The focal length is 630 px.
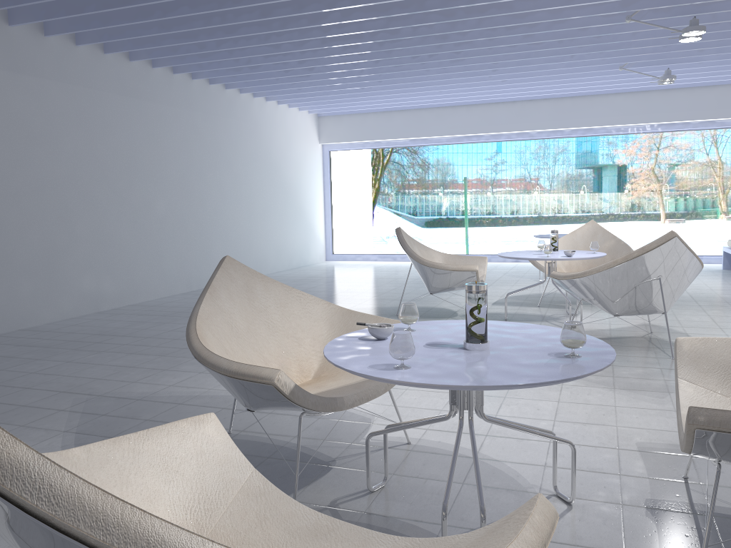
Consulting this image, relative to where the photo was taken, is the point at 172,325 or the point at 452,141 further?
the point at 452,141

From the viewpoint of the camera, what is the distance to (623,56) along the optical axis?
6743mm

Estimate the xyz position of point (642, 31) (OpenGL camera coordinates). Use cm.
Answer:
(263, 230, -601)

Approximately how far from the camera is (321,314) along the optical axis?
2.71 metres

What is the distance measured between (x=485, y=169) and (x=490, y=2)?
22.5 feet

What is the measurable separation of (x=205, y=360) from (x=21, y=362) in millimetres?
2675

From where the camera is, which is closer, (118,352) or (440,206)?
(118,352)

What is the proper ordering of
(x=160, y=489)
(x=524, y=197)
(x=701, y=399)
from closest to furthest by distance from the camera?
(x=160, y=489) → (x=701, y=399) → (x=524, y=197)

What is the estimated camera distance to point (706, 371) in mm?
2074

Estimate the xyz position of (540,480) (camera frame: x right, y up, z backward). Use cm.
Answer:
(60, -71, -216)

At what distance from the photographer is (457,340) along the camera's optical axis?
1.93 m

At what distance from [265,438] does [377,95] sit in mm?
6958

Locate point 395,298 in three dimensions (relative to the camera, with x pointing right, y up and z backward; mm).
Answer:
(301, -250, -6422)

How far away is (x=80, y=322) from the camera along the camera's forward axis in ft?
17.9

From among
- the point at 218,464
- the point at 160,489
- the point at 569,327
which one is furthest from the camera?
the point at 569,327

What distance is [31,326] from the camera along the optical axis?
17.5 ft

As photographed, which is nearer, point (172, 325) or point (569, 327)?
point (569, 327)

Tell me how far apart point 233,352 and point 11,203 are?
3771 mm

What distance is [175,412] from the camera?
2.99 m

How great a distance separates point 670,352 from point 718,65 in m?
5.02

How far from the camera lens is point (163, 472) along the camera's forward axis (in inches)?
52.0

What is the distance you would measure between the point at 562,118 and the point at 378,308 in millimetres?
5175

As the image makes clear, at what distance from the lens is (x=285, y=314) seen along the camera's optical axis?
8.65 ft
